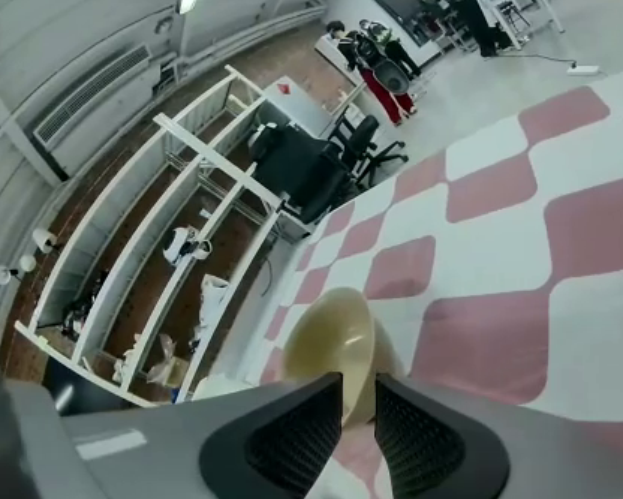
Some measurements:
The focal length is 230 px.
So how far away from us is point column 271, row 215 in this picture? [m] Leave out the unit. 2.13
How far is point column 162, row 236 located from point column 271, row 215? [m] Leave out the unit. 1.14
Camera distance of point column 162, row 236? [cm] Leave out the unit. 215
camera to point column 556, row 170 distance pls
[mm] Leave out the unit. 103
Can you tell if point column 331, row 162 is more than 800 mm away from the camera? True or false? True.
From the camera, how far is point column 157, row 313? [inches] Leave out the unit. 60
